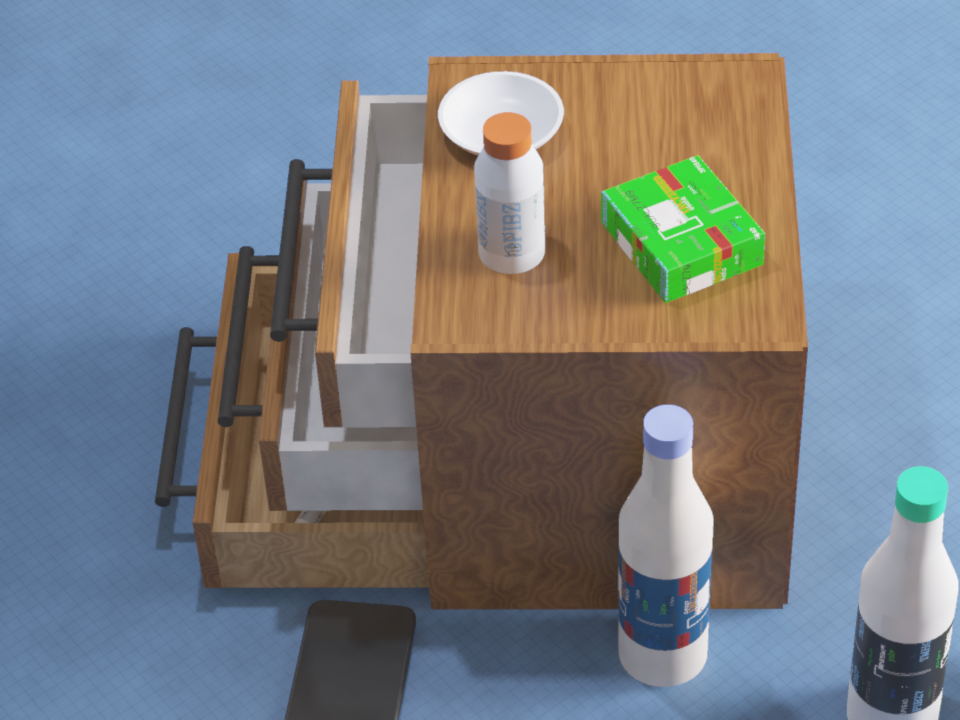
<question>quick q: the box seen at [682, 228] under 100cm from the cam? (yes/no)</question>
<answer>no</answer>
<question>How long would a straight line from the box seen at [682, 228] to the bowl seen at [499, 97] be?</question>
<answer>~19cm</answer>
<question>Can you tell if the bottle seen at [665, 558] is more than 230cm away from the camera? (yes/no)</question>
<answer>no</answer>
